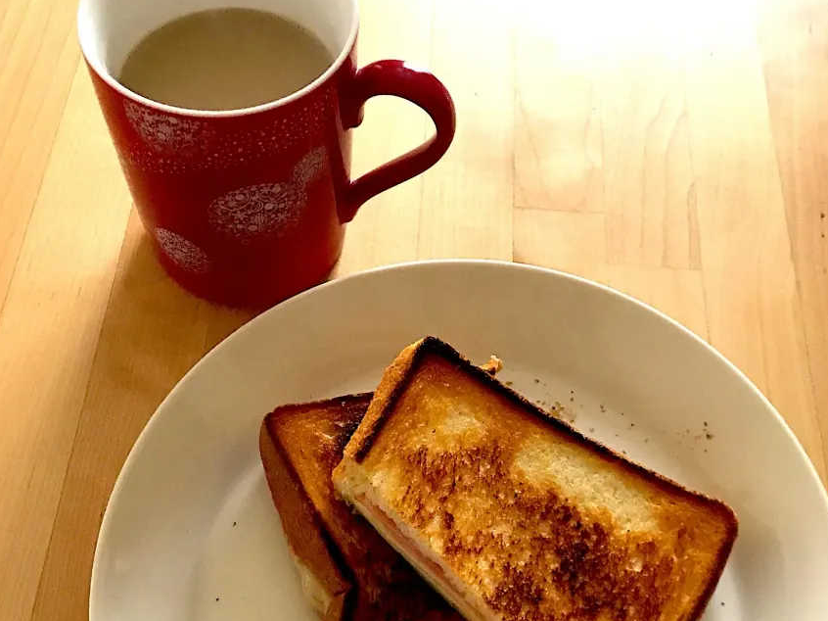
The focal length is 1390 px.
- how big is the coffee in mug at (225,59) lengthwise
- 65 millimetres
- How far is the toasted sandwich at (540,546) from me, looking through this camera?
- 417 millimetres
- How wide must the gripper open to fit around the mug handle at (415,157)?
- 34 millimetres
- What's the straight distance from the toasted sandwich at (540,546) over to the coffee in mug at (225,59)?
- 177 millimetres
